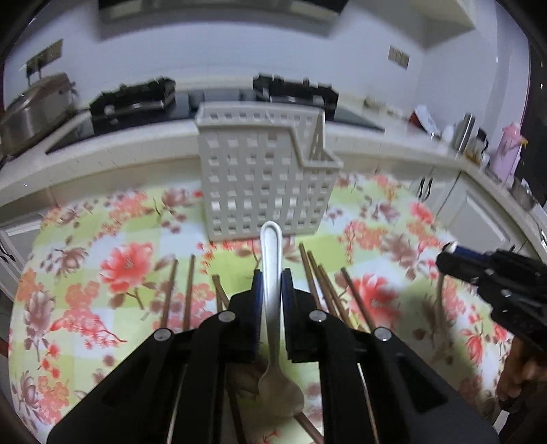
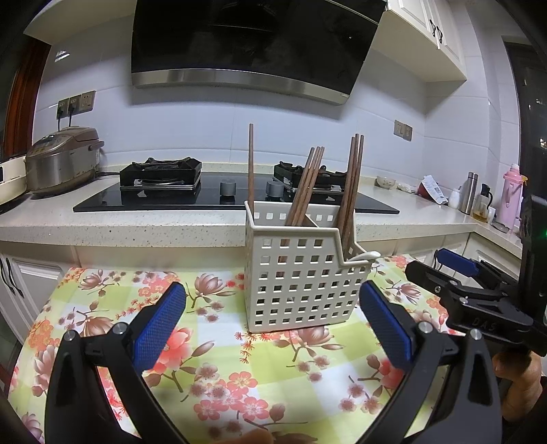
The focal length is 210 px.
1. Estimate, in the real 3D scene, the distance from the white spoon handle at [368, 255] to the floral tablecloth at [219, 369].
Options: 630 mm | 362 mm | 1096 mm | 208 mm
208 mm
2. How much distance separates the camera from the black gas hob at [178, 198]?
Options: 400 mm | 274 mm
400 mm
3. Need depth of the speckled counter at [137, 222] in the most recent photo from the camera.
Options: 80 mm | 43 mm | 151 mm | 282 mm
282 mm
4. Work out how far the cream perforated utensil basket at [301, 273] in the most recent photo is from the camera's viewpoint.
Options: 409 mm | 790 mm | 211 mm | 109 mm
211 mm
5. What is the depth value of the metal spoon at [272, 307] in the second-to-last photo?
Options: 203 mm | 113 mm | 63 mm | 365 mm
113 mm
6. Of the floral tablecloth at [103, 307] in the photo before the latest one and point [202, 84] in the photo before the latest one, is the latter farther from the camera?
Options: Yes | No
Yes
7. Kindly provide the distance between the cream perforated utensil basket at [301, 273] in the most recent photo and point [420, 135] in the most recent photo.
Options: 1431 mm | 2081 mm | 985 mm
1431 mm
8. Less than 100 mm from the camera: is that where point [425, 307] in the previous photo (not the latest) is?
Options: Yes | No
No
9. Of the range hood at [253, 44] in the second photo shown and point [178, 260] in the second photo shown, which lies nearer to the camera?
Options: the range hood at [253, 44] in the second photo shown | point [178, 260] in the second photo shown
point [178, 260] in the second photo shown
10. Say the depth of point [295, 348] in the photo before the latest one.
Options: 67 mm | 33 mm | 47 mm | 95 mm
67 mm
